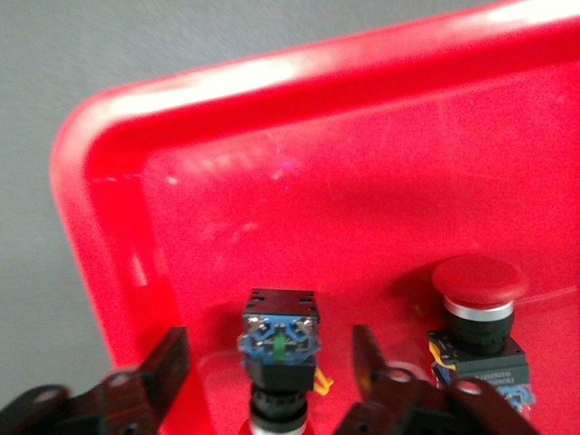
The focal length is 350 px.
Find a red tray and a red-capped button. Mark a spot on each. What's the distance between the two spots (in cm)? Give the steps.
Red tray: at (333, 167), depth ≈ 16.7 cm
Red-capped button: at (478, 281), depth ≈ 15.6 cm
Gap across the image ≈ 8.3 cm
Depth gap = 16.7 - 15.6 = 1.1 cm
Total distance = sqrt(gap across the image^2 + depth gap^2) = sqrt(8.3^2 + 1.1^2) = 8.4 cm
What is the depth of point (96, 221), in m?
0.151
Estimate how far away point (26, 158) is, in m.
0.170
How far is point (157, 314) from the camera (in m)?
0.174
